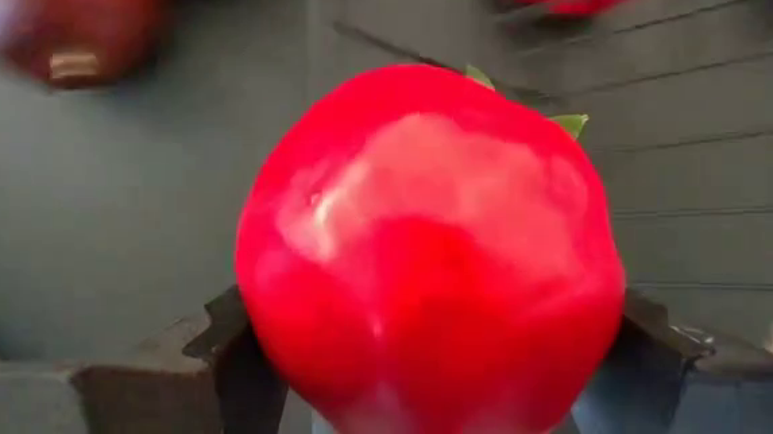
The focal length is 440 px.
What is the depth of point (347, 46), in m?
0.207
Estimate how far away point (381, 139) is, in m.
0.063
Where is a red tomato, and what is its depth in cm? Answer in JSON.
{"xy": [432, 245], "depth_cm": 5.9}
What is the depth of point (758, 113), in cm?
21.4
